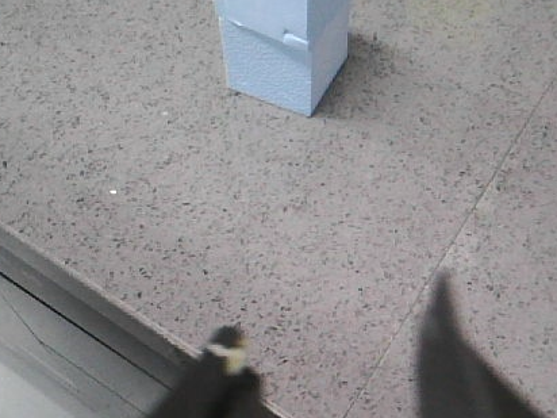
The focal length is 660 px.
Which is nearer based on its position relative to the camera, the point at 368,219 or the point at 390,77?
the point at 368,219

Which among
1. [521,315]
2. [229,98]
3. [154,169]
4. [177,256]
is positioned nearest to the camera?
[521,315]

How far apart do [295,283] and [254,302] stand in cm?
2.4

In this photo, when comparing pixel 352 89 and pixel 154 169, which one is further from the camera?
pixel 352 89

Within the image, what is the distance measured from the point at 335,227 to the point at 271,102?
0.326ft

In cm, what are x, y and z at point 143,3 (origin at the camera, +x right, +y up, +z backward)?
(-9.4, 14.5, -47.3)

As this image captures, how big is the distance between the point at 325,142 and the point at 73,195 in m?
0.148

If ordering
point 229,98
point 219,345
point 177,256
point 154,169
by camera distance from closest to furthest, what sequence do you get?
point 219,345
point 177,256
point 154,169
point 229,98

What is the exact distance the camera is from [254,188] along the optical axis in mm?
386

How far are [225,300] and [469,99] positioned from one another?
205 millimetres

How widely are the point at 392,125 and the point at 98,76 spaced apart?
0.628ft

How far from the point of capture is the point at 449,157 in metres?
0.396

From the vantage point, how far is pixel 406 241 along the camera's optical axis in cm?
36.6

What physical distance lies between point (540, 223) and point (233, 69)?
0.205 m

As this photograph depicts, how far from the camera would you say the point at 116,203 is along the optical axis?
0.382m

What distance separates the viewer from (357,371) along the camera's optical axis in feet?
1.072

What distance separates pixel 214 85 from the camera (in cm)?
43.0

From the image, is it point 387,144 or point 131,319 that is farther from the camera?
point 387,144

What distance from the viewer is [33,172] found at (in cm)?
39.5

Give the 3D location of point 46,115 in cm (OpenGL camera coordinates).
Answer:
(-14.1, 5.7, -41.7)

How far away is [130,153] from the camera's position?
1.316 feet

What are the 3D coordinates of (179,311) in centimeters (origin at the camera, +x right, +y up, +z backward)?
(-5.0, -5.2, -34.6)

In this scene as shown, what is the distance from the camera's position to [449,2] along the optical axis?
18.63 inches
